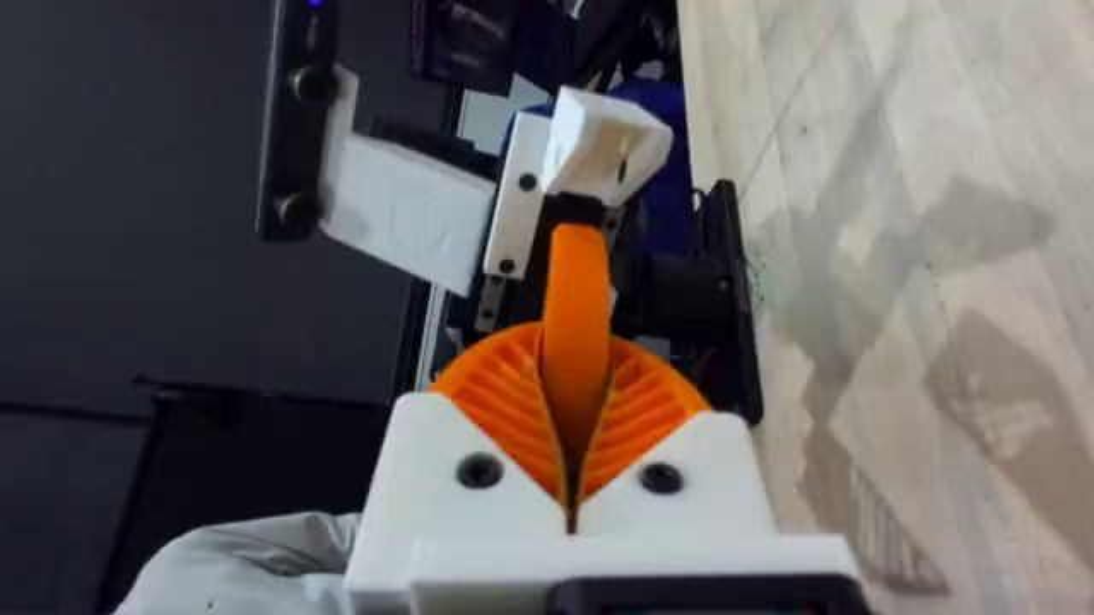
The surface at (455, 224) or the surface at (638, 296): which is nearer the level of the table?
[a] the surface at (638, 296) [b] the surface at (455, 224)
a

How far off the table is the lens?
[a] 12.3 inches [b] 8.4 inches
b

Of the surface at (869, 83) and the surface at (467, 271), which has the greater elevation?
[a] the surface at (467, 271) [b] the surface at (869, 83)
a

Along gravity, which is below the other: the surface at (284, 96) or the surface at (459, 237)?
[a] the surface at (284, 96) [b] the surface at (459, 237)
b

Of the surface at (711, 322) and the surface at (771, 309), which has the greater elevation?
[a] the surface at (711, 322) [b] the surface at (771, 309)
a

